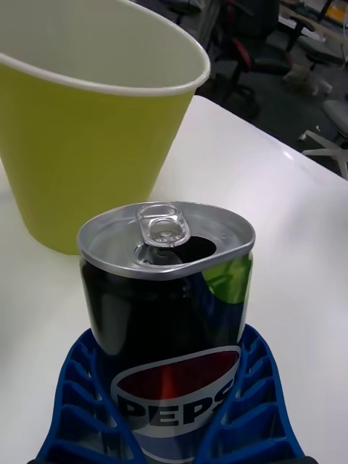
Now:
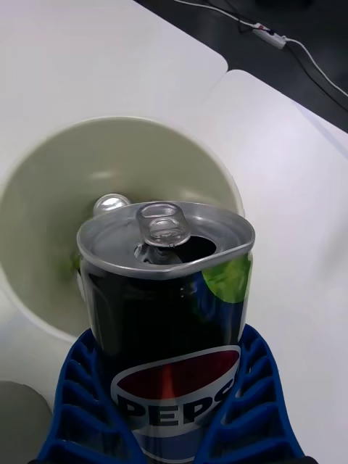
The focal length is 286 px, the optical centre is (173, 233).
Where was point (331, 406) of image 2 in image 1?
[314, 364]
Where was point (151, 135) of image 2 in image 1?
[124, 19]
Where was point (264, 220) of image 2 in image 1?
[226, 190]
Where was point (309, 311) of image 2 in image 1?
[277, 268]
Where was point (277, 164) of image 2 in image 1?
[236, 156]
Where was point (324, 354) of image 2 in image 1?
[298, 310]
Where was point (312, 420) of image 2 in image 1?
[295, 379]
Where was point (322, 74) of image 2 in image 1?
hidden
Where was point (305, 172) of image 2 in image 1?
[261, 165]
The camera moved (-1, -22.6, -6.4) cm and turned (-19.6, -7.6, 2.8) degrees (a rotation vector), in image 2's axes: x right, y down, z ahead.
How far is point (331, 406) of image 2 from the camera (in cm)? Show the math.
Same point in image 1: (314, 364)
Lens distortion: small
Without the rotation = (314, 364) rotated by (19.6, 7.6, -2.8) degrees = (353, 256)
Parallax in y = 256 − 406 = -150 px
Pixels from centre = 256 − 233 = 23 px
Depth = (focal length × move down − pixels from centre × move ahead) / parallax = (286 × (-22.6) − 23 × (-6.4)) / (-150) = (-6463.6 − (-147.2)) / (-150) = -6316.4 / (-150) = 42.1 cm
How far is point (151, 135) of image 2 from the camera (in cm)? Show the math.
Same point in image 1: (124, 19)
Lens distortion: small
Without the rotation = (124, 19) rotated by (19.6, 7.6, -2.8) degrees = (132, -185)
Parallax in y = -185 − 135 = -320 px
Pixels from centre = -185 − 233 = -418 px
Depth = (focal length × move down − pixels from centre × move ahead) / parallax = (286 × (-22.6) − (-418) × (-6.4)) / (-320) = (-6463.6 − 2675.2) / (-320) = -9138.8 / (-320) = 28.6 cm
